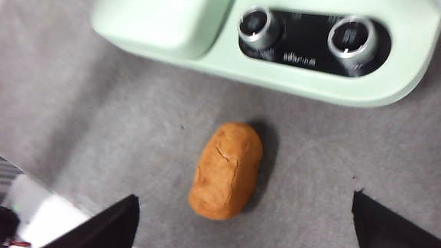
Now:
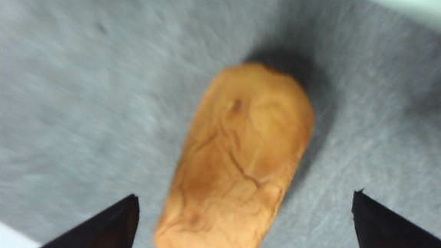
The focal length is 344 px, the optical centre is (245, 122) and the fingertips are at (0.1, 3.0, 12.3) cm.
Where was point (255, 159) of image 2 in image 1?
[226, 149]
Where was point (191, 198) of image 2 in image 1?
[202, 170]
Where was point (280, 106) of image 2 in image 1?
[239, 131]
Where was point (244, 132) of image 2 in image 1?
[223, 140]
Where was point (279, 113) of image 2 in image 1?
[238, 133]
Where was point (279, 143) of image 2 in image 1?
[236, 142]
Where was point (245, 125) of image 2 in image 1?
[224, 138]
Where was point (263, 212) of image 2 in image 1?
[230, 172]
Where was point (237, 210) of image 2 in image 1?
[220, 172]
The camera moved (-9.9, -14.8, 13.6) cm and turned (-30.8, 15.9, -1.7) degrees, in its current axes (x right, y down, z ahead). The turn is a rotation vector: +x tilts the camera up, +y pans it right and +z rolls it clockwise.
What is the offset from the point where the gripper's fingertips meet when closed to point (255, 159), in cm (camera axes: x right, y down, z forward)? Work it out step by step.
Same point in image 1: (226, 149)
Lens distortion: small
Corrected for the turn = (226, 149) rotated by (30.8, -15.9, 1.7) degrees = (117, -56)
Shift in y = -56 - 159 = -215 px
Pixels from centre = -56 - 122 = -178 px
Depth = (focal length * move down - pixels from centre * move ahead) / shift = (344 * (-14.8) - (-178) * 13.6) / (-215) = (-5091.2 - (-2420.8)) / (-215) = -2670.4 / (-215) = 12.4 cm
Right of the camera = (x - centre x) * depth / focal length = (255 - 245) * 12.4 / 344 = 0.4 cm
Down from the camera = (y - centre y) * depth / focal length = (159 - 122) * 12.4 / 344 = 1.3 cm
From the fingertips = (right, down, depth) - fingertips = (0.4, 1.3, 12.4) - (0.1, 3.0, 12.3) = (0.3, -1.7, 0.1) cm
Would the fingertips close on that exact spot? maybe
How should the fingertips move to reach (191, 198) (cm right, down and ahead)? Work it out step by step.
Same point in image 1: (202, 170)
Lens distortion: small
Corrected for the turn = (202, 170) rotated by (30.8, -15.9, 1.7) degrees = (90, -32)
Shift in y = -32 - 198 = -230 px
Pixels from centre = -32 - 122 = -154 px
Depth = (focal length * move down - pixels from centre * move ahead) / shift = (344 * (-14.8) - (-154) * 13.6) / (-230) = (-5091.2 - (-2094.4)) / (-230) = -2996.8 / (-230) = 13.0 cm
Right of the camera = (x - centre x) * depth / focal length = (191 - 245) * 13.0 / 344 = -2.0 cm
Down from the camera = (y - centre y) * depth / focal length = (198 - 122) * 13.0 / 344 = 2.9 cm
From the fingertips = (right, down, depth) - fingertips = (-2.0, 2.9, 13.0) - (0.1, 3.0, 12.3) = (-2.1, -0.1, 0.7) cm
Would the fingertips close on that exact spot? maybe
